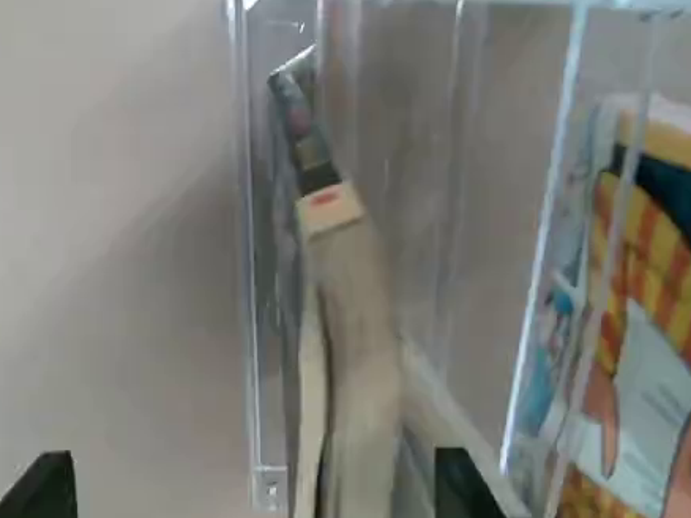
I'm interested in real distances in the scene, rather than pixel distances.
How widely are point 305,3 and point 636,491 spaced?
0.810 ft

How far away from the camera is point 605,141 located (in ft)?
0.465

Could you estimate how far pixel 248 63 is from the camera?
0.997 feet

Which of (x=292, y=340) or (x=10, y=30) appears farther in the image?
(x=10, y=30)

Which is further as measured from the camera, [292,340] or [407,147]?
[407,147]

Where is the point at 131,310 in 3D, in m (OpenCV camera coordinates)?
(-0.130, 0.031, 0.364)

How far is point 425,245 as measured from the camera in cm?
34.6

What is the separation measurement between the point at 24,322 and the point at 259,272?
0.503 feet

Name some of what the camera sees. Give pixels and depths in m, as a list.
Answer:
- book [339,330]: 0.116 m
- bright cartoon cover [641,348]: 0.138 m

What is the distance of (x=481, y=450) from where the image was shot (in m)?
0.194

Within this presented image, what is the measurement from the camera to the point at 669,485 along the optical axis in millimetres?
132

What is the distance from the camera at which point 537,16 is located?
0.979 ft

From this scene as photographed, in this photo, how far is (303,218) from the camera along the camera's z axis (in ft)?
0.409

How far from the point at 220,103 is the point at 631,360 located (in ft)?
0.781

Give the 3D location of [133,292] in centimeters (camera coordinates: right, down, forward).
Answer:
(-12.8, 2.0, 35.9)

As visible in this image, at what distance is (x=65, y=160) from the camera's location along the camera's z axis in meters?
0.323

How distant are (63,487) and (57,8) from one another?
25.0 centimetres

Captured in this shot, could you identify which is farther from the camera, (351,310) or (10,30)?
(10,30)
